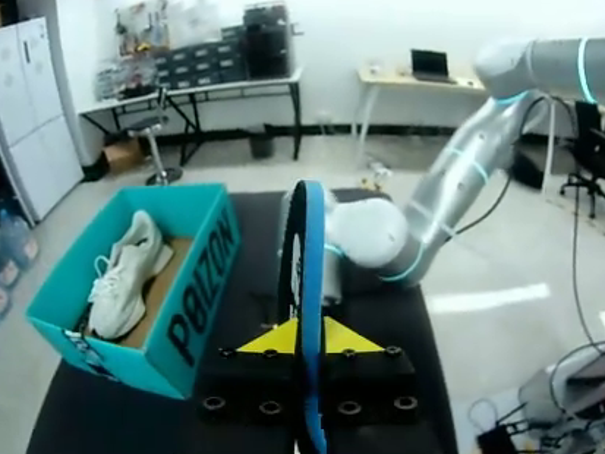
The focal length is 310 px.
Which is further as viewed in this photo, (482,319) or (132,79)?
(132,79)

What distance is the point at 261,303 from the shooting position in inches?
22.67

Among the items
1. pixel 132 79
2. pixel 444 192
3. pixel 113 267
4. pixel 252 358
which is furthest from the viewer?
pixel 132 79

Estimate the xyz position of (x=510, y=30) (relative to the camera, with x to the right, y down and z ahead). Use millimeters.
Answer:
(2095, -1941, 2108)

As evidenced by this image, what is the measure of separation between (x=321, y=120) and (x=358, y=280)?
2614 mm

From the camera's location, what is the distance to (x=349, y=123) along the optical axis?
2.945 metres

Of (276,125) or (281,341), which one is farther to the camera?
(276,125)

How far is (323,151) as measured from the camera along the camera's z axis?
286.9 cm

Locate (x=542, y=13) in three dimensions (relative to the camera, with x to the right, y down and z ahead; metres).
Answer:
(2.525, -2.179, 1.899)

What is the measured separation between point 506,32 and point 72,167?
4.728 m

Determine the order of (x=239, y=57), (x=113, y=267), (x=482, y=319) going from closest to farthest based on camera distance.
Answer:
(x=113, y=267)
(x=482, y=319)
(x=239, y=57)

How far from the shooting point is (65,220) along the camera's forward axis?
2.196 m

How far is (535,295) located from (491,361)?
0.559m

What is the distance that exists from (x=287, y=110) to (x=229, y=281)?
2.659m

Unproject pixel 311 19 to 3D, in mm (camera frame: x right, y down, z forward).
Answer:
(66, -1860, 2338)

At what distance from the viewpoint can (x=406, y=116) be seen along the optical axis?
2.899 metres

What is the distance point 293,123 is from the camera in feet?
9.894

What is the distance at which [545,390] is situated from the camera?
0.679 m

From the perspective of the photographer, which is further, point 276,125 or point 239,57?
point 276,125

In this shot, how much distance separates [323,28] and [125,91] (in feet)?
6.699

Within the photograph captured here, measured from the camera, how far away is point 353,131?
118.24 inches

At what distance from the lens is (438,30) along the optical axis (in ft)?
7.412

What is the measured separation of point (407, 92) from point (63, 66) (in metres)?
3.594
